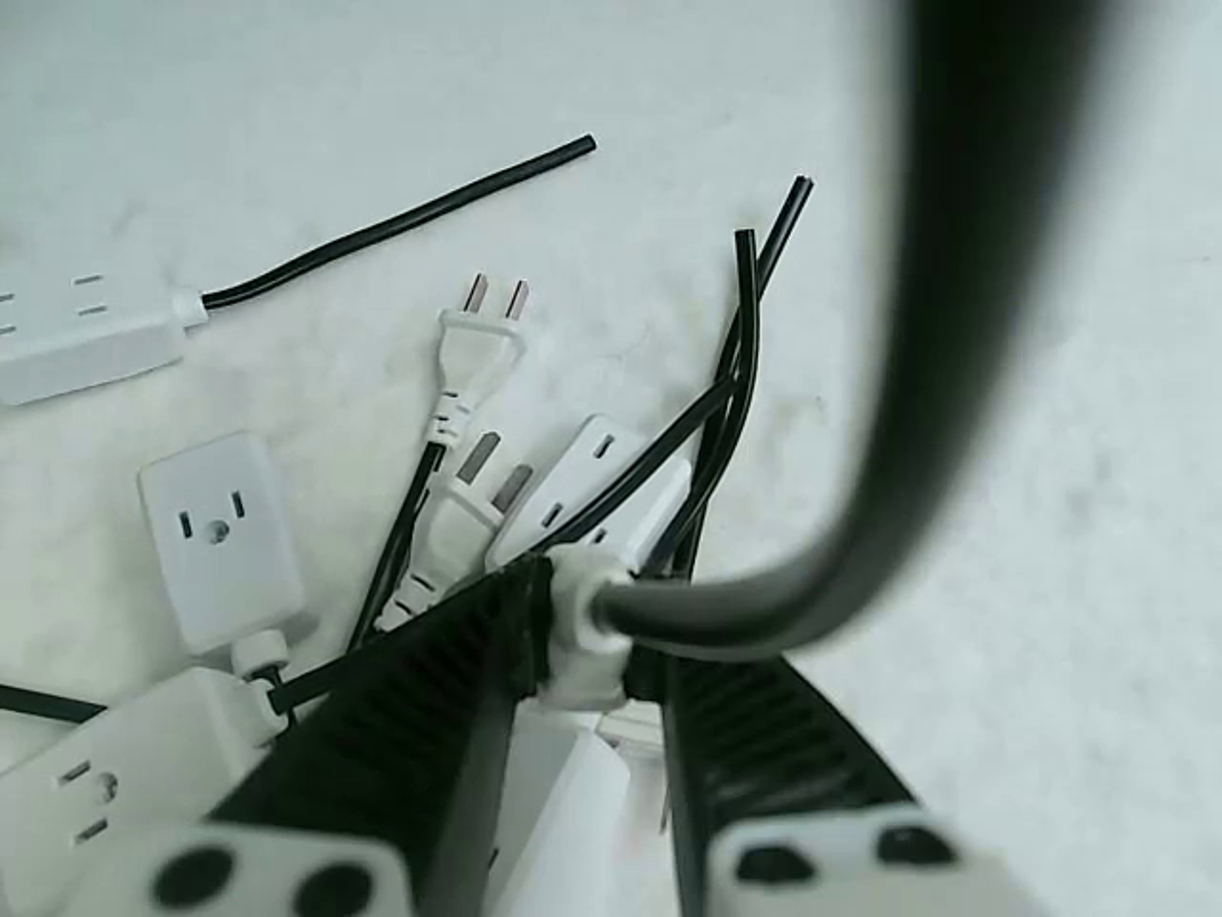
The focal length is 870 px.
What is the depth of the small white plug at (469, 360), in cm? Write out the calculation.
Real size ≈ 2.1 cm
Opposite edges: (438, 357), (514, 365)
Apparent size = √((514 - 438)² + (365 - 357)²) = 76 px
Depth = focal length · real size / apparent size = 870 · 2.1 / 76 = 24.0 cm
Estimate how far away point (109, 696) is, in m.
0.20
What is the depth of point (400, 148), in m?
0.29
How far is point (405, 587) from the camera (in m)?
0.20
